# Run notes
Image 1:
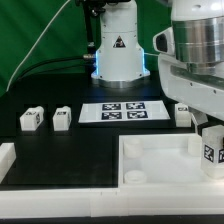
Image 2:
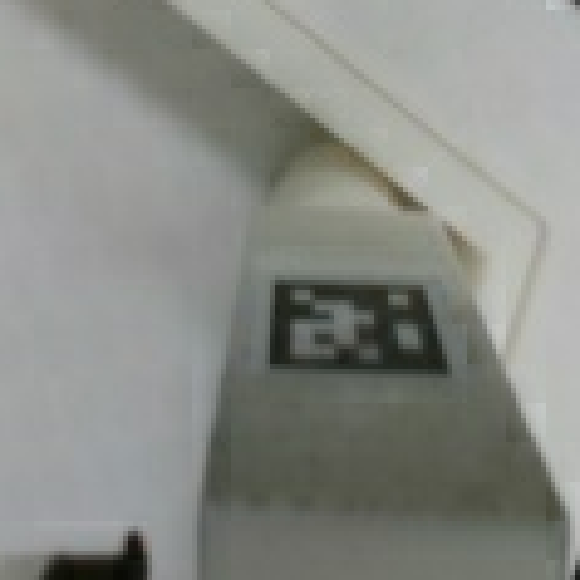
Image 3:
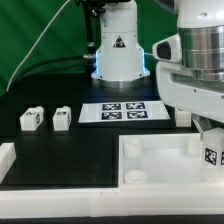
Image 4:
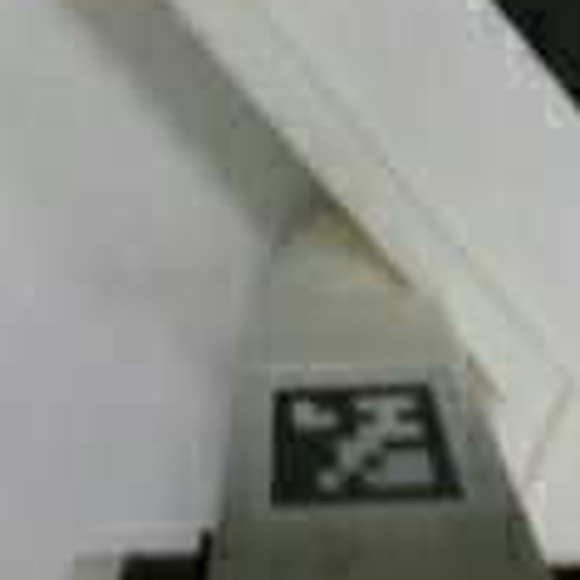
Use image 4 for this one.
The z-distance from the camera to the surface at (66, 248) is 15.1 cm.
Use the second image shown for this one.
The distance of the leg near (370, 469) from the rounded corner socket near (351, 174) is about 7.9 cm.
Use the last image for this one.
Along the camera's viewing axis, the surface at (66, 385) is 15.5 cm out.
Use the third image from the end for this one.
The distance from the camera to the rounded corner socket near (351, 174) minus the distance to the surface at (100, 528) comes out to -2.9 cm.
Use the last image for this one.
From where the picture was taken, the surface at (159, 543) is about 16.0 cm away.
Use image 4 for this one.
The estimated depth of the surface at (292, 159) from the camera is 14.9 cm.
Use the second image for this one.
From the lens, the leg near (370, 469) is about 6.5 cm away.
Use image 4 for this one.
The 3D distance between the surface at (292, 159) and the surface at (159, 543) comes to 5.2 cm.
